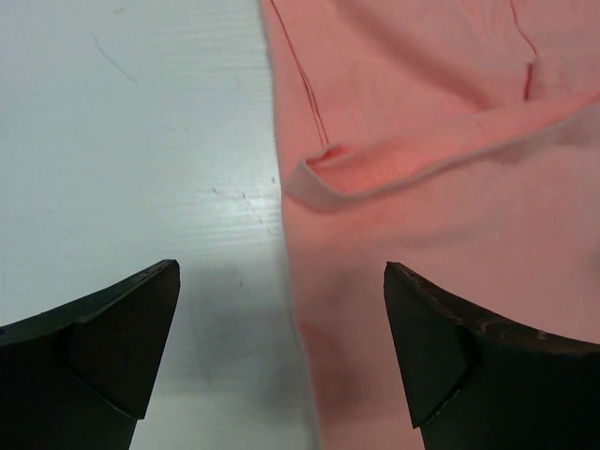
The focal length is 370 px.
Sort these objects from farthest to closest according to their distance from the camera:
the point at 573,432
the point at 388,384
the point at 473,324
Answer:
1. the point at 388,384
2. the point at 473,324
3. the point at 573,432

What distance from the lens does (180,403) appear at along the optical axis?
221mm

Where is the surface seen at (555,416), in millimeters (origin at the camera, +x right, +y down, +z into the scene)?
(40, 29, 56)

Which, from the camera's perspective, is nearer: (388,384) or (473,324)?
(473,324)

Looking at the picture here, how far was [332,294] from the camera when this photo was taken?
22.1 centimetres

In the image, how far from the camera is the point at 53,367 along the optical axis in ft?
0.24

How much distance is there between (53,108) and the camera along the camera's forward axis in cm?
22.4

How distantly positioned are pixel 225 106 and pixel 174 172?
5.1cm

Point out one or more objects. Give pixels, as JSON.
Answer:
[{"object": "pink t-shirt", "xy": [441, 169]}]

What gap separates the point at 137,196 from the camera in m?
0.22

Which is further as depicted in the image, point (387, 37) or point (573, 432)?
point (387, 37)

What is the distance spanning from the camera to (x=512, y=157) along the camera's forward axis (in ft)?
0.73

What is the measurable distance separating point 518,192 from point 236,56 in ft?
0.64

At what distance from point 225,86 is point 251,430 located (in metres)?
0.21

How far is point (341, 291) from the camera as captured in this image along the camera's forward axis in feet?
0.73

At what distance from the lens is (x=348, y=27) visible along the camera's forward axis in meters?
0.23

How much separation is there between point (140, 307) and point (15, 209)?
0.17m

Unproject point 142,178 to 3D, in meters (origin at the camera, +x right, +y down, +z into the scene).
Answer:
(-0.092, -0.030, 0.224)
